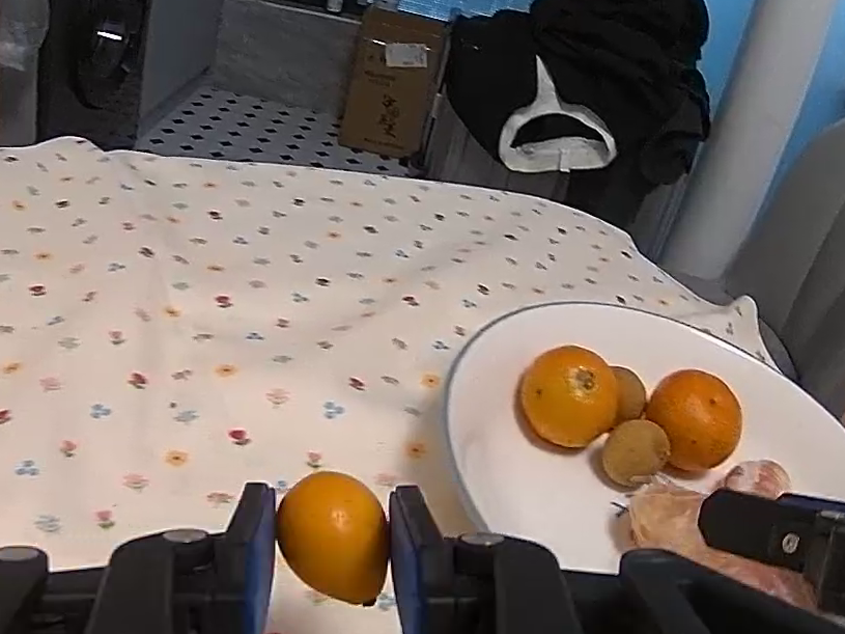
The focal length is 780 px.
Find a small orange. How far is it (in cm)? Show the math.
Position in the image: (565, 393)
Edges: (541, 354), (597, 436)
Size in the image = sqrt((597 - 541)**2 + (436 - 354)**2) = 99 px
Actual size ~ 3.9 cm
Depth = focal length * actual size / size in the image = 780 * 3.9 / 99 = 30.7 cm
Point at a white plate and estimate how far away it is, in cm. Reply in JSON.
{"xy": [519, 487], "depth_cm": 27.6}
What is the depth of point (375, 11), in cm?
239.4
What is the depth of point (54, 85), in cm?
156.0
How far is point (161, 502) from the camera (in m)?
0.249
